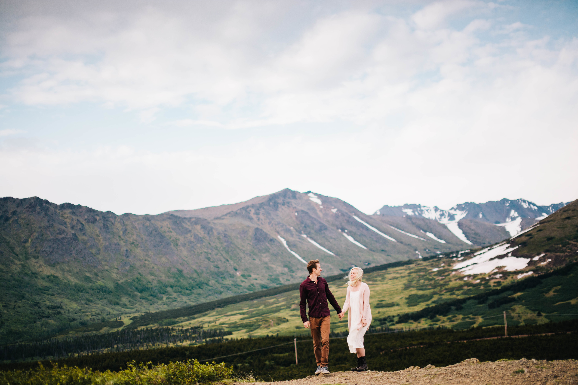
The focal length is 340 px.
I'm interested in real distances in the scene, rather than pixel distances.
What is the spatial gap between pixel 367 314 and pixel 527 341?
31.0m

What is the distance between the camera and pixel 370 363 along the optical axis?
143 ft

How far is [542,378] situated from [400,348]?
144 ft

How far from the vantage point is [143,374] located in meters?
16.4

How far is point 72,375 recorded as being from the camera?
50.5 ft

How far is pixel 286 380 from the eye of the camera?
18016 millimetres

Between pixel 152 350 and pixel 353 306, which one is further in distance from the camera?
pixel 152 350

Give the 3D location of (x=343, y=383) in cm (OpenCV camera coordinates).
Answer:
(221, 778, 1376)

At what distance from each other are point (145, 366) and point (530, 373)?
1771 centimetres

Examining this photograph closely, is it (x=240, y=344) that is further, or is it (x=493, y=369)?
(x=240, y=344)

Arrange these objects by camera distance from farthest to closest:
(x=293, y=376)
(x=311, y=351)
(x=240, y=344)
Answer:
1. (x=240, y=344)
2. (x=311, y=351)
3. (x=293, y=376)

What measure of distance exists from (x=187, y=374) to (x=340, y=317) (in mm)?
7980

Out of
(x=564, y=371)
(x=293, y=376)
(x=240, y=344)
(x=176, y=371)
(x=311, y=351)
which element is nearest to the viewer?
(x=564, y=371)

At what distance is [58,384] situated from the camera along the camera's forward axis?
563 inches

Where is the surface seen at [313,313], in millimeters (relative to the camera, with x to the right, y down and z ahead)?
(1045, 5212, 14492)

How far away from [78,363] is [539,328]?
75048mm

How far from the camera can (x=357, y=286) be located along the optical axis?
1472cm

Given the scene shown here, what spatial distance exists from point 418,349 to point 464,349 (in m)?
9.18

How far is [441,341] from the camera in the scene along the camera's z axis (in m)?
51.0

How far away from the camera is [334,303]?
15734 mm

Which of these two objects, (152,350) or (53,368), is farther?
(152,350)

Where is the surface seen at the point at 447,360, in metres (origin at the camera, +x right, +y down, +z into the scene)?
(16.51, 17.55, 35.22)

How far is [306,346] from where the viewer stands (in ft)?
238
